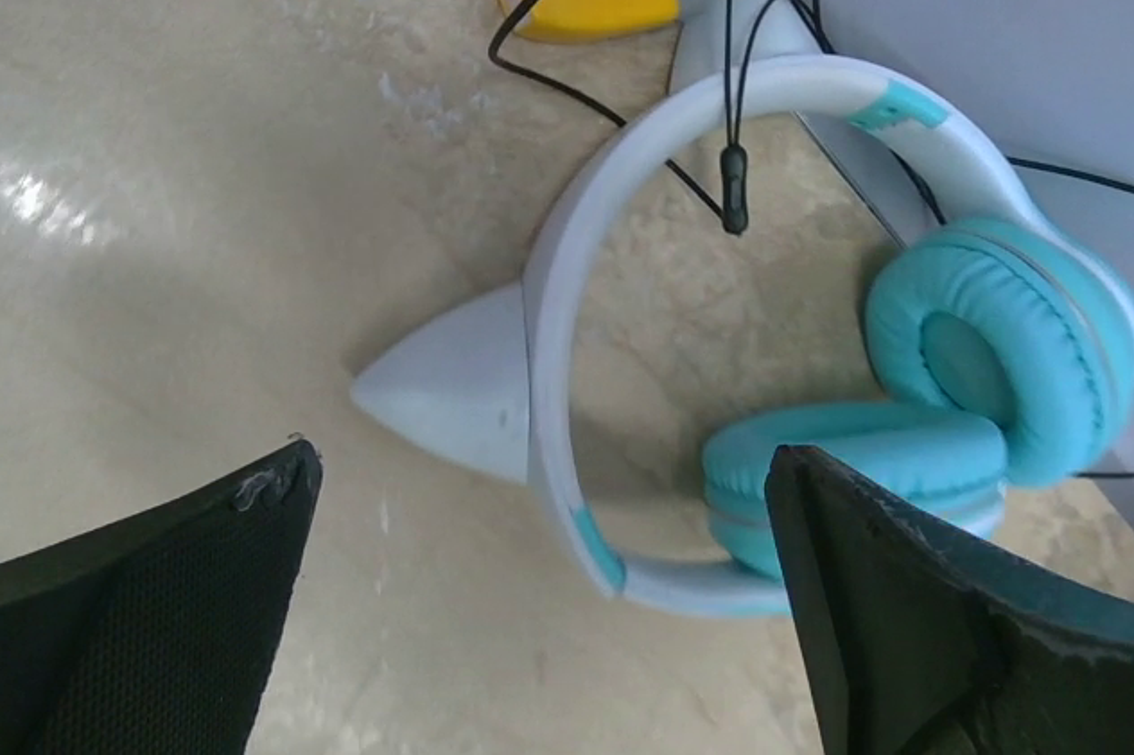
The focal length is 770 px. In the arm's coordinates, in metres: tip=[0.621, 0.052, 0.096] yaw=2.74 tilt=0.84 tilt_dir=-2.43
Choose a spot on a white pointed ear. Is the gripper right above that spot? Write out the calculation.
White pointed ear: pixel (444, 388)
Going straight down, the gripper lands at: (483, 415)
Offset right in the picture: about -0.007 m
Offset up in the picture: about 0.006 m
Picture right, in the arm's axes = (cos(yaw), sin(yaw)) = (cos(2.74), sin(2.74)) = (-0.920, 0.391)
Picture up, in the arm's axes = (-sin(yaw), cos(yaw)) = (-0.391, -0.920)
Move = offset right * picture right + offset up * picture up = -0.007 * (-0.920, 0.391) + 0.006 * (-0.391, -0.920) = (0.004, -0.008) m
Goal = tip + move = (0.621, 0.052) + (0.004, -0.008) = (0.625, 0.044) m
Distance to move = sqrt(0.004^2 + (-0.008)^2) = 0.009 m
Lined up (within 0.02 m)? 0.009 < 0.02, so yes
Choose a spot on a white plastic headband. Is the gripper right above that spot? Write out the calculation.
White plastic headband: pixel (838, 86)
Going straight down, the gripper lands at: (483, 415)
Offset right in the picture: about 0.102 m
Offset up in the picture: about 0.087 m
Picture right, in the arm's axes = (cos(yaw), sin(yaw)) = (cos(2.74), sin(2.74)) = (-0.920, 0.391)
Picture up, in the arm's axes = (-sin(yaw), cos(yaw)) = (-0.391, -0.920)
Move = offset right * picture right + offset up * picture up = 0.102 * (-0.920, 0.391) + 0.087 * (-0.391, -0.920) = (-0.128, -0.040) m
Goal = tip + move = (0.621, 0.052) + (-0.128, -0.040) = (0.493, 0.012) m
Distance to move = sqrt((-0.128)^2 + (-0.040)^2) = 0.134 m
Lined up (within 0.02 m)? 0.134 >= 0.02, so no
